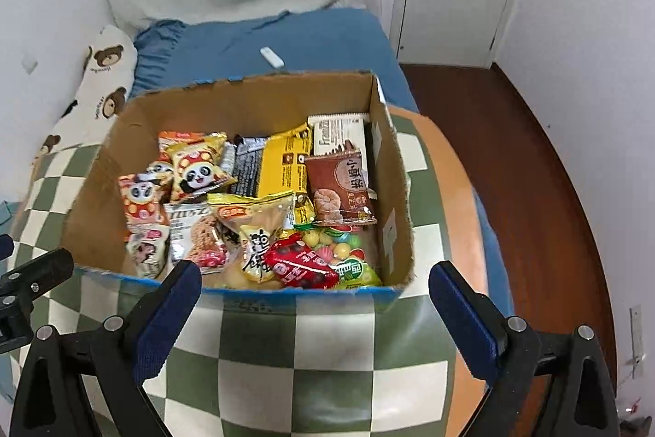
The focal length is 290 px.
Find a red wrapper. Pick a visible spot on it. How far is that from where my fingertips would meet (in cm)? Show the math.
Where the fingertips would meet: pixel (316, 260), depth ≈ 12.9 cm
Red wrapper: pixel (299, 267), depth ≈ 23.3 cm
Forward = object depth − fingertip depth = 23.3 − 12.9 = 10.4 cm
Right of the fingertips ≈ -1.4 cm
Down from the fingertips ≈ 3.6 cm
Straight-line distance = √(forward² + right² + down²) = √(10.4² + (-1.4)² + 3.6²) = 11.1 cm
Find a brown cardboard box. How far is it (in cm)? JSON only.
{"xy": [263, 105], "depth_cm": 35.7}
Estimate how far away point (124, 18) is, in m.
1.215
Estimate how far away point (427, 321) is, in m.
0.246
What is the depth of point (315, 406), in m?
0.219
